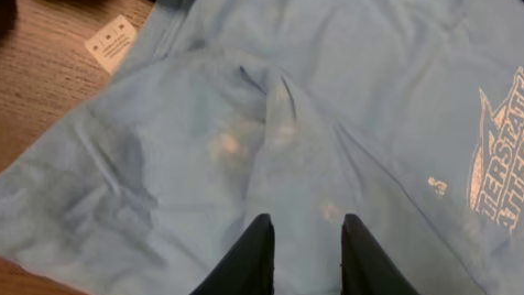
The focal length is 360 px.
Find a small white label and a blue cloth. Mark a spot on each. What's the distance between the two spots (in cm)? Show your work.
Small white label: at (108, 44), depth ≈ 19.3 cm
Blue cloth: at (348, 80), depth ≈ 21.4 cm
Gap in the image plane ≈ 13.4 cm
Depth gap = 21.4 - 19.3 = 2.1 cm
Straight-line distance = √(gap in the image plane² + depth gap²) = √(13.4² + 2.1²) = 13.6 cm
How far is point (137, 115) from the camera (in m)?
0.19
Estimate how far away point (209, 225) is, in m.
0.19
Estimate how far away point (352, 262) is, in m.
0.07
